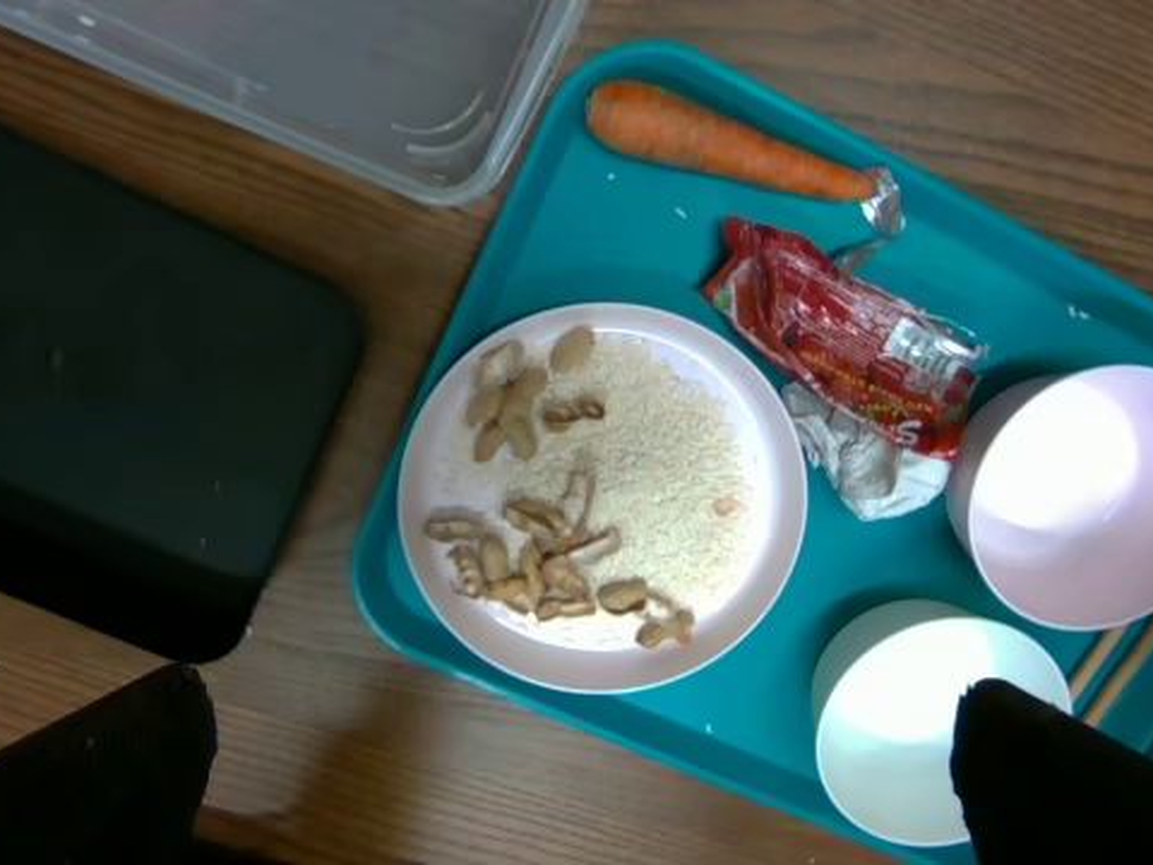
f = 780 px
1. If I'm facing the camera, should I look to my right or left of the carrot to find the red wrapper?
Left.
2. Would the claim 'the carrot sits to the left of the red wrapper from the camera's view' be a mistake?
No.
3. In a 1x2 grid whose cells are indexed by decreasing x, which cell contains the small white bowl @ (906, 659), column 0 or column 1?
Column 0.
